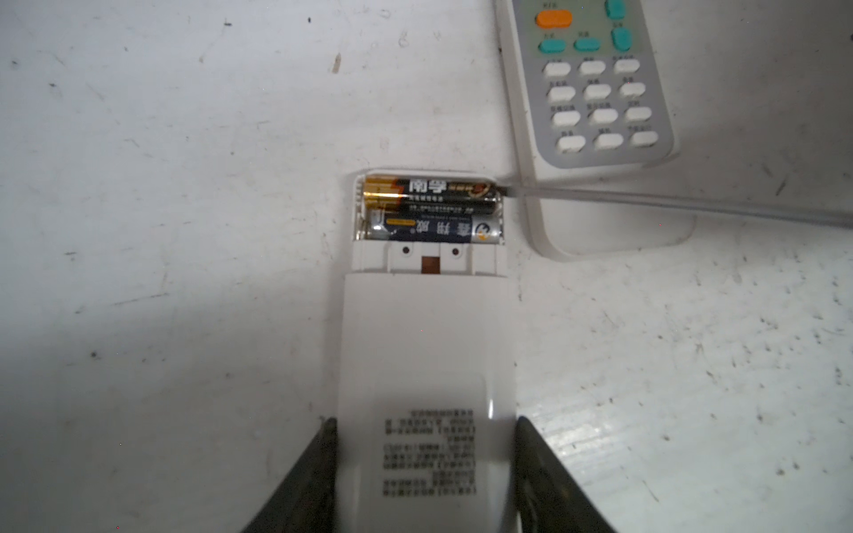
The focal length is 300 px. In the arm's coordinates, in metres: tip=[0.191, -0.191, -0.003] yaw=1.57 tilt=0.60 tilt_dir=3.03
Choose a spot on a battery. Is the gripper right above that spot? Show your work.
Battery: at (395, 195)
Going straight down, the gripper lands at: (422, 433)
Error right in the image: about -0.009 m
Error up in the image: about 0.071 m
Image right, in the arm's axes = (cos(yaw), sin(yaw)) = (cos(1.57), sin(1.57)) = (0.001, 1.000)
Image up, in the arm's axes = (-sin(yaw), cos(yaw)) = (-1.000, 0.001)
Move = error right * image right + error up * image up = -0.009 * (0.001, 1.000) + 0.071 * (-1.000, 0.001) = (-0.071, -0.009) m
Target = tip + move = (0.191, -0.191) + (-0.071, -0.009) = (0.120, -0.200) m
Distance to move = sqrt((-0.071)^2 + (-0.009)^2) = 0.072 m
Lined up (within 0.02 m)? 0.072 >= 0.02, so no
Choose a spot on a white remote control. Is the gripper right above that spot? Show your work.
White remote control: at (587, 106)
Going straight down, the gripper lands at: (422, 433)
Error right in the image: about 0.058 m
Error up in the image: about 0.101 m
Image right, in the arm's axes = (cos(yaw), sin(yaw)) = (cos(1.57), sin(1.57)) = (0.001, 1.000)
Image up, in the arm's axes = (-sin(yaw), cos(yaw)) = (-1.000, 0.001)
Move = error right * image right + error up * image up = 0.058 * (0.001, 1.000) + 0.101 * (-1.000, 0.001) = (-0.101, 0.058) m
Target = tip + move = (0.191, -0.191) + (-0.101, 0.058) = (0.090, -0.133) m
Distance to move = sqrt((-0.101)^2 + 0.058^2) = 0.116 m
Lined up (within 0.02 m)? 0.116 >= 0.02, so no
